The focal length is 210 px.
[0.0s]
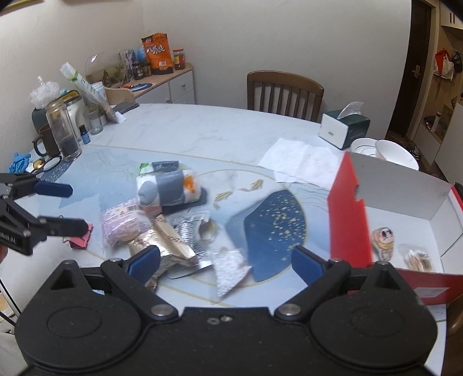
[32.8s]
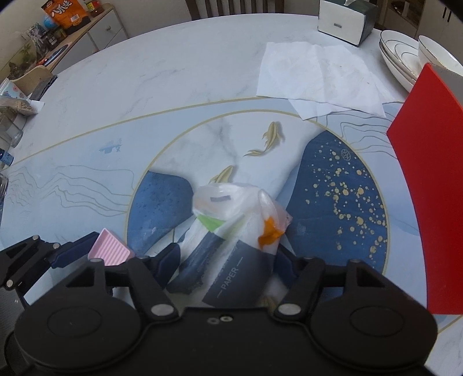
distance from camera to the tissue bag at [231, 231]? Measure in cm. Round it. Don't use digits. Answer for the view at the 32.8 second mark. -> Eleven centimetres
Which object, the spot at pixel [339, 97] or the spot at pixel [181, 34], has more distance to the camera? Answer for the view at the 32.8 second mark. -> The spot at pixel [181, 34]
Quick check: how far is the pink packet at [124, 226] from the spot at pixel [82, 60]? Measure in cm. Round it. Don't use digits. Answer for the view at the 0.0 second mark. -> Ninety-five centimetres
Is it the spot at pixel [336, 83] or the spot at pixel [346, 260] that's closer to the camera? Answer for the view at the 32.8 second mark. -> The spot at pixel [346, 260]
